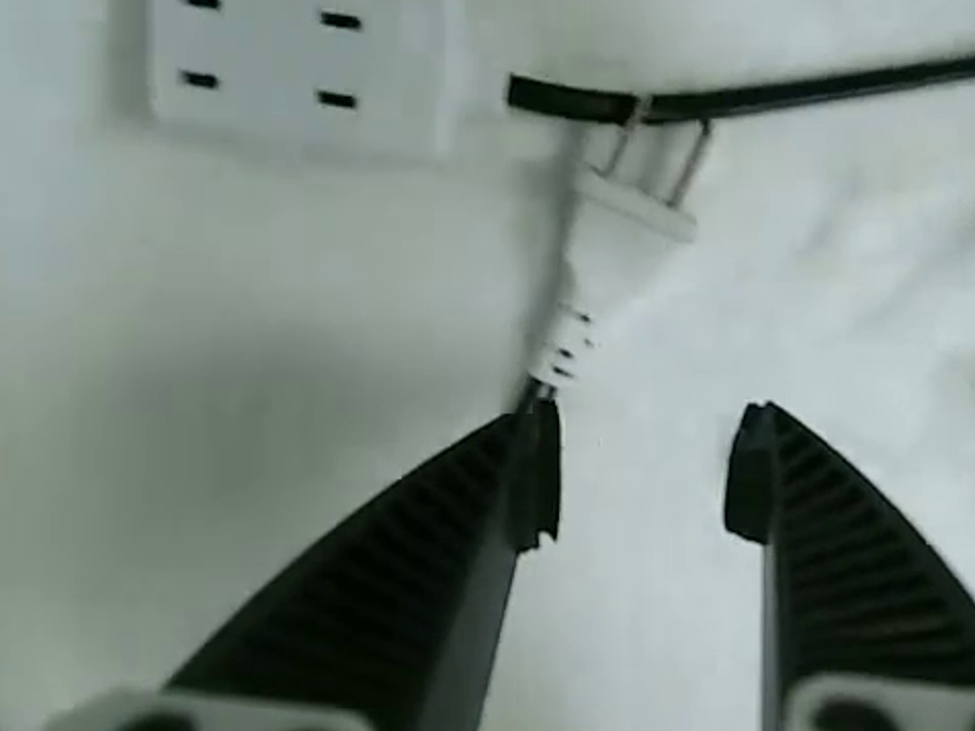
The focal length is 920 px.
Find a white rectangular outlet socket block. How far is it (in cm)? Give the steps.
Position in the image: (267, 58)
Endpoints: (150, 36), (461, 89)
Size in the image = sqrt((461 - 150)**2 + (89 - 36)**2) = 315 px
Physical size ~ 5.5 cm
Distance = focal length * physical size / size in the image = 920 * 5.5 / 315 = 16.1 cm
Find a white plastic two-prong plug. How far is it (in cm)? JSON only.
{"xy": [631, 222], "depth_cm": 16.8}
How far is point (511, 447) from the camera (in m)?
0.122
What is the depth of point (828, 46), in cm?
16.4
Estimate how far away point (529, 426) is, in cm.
12.7
